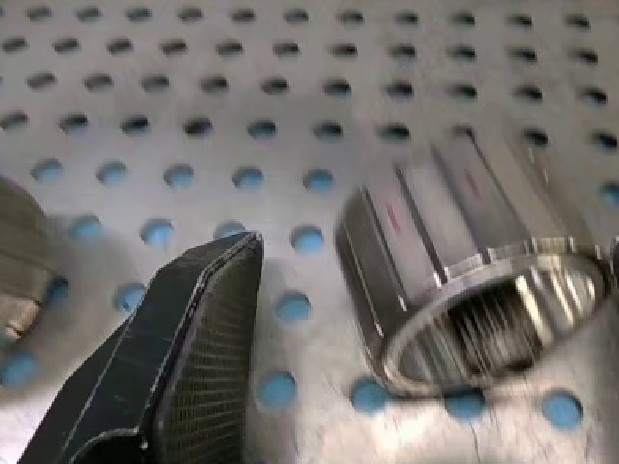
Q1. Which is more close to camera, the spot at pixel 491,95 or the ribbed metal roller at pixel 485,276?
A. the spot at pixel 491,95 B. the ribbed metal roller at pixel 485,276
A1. B. the ribbed metal roller at pixel 485,276

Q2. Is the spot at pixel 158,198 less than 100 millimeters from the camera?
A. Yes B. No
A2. B. No

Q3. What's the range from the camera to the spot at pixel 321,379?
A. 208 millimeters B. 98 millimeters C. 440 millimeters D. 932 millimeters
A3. B. 98 millimeters

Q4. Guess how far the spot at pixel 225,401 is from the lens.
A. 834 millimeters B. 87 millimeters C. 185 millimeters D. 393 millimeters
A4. B. 87 millimeters

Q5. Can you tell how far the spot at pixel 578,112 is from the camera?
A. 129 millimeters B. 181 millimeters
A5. A. 129 millimeters

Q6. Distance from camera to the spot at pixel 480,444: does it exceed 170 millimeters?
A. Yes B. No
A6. B. No

